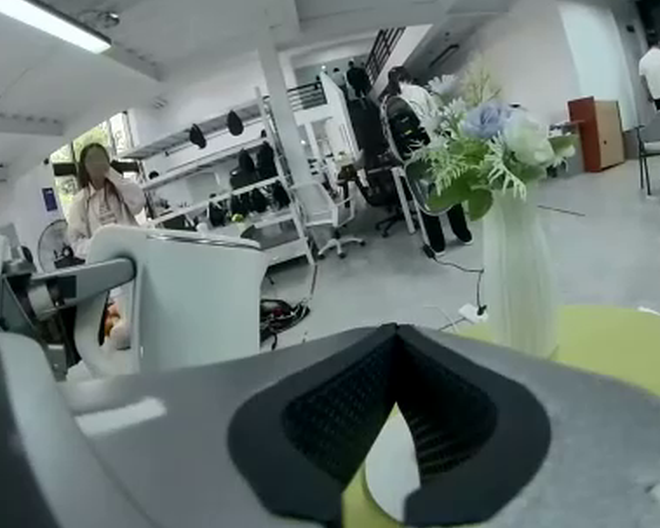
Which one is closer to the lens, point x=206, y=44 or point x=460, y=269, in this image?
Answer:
Point x=460, y=269
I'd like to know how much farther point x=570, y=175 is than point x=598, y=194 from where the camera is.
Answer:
0.64 meters
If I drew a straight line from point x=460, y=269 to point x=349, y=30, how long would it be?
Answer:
3.08 meters
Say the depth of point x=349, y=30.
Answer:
2.45 meters
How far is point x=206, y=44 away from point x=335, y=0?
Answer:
1.65 meters
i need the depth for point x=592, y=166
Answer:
2.05 meters
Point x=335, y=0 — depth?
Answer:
2.08 meters
